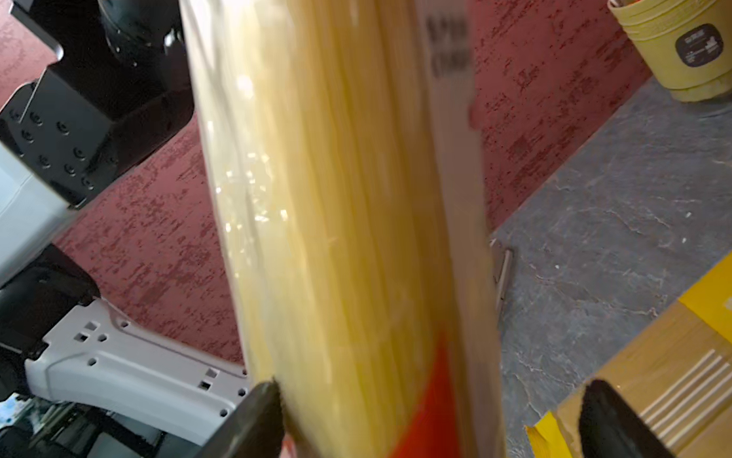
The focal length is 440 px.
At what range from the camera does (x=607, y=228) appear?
0.461 meters

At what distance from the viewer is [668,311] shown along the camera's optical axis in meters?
0.323

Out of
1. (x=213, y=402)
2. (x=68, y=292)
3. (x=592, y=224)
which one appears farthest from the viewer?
(x=592, y=224)

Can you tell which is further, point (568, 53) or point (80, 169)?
point (568, 53)

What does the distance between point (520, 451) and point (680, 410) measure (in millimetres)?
144

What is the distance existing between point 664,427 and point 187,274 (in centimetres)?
62.7

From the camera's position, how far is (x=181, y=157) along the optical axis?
2.141 feet

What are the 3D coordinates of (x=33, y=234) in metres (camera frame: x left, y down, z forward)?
(0.203, 0.000, 0.308)

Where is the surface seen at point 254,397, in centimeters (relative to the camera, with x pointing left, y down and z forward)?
(2.1, 3.0, 9.7)

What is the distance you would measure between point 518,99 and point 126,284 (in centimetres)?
63.6

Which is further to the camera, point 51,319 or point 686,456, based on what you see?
point 51,319

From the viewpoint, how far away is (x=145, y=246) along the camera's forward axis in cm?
69.4

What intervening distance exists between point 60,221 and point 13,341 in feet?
0.473

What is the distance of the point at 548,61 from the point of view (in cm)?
62.0

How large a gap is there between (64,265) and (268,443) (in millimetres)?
402

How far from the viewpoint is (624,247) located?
426 mm

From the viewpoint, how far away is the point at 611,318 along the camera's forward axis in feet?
1.281

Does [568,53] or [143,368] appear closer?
[143,368]

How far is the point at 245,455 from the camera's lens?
87mm

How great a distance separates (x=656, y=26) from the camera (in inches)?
15.40

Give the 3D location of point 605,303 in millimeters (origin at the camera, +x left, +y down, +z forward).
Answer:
(-229, 65, 406)

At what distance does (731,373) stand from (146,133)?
14.72 inches

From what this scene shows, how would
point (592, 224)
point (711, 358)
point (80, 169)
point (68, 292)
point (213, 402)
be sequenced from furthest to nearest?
point (592, 224), point (68, 292), point (213, 402), point (711, 358), point (80, 169)
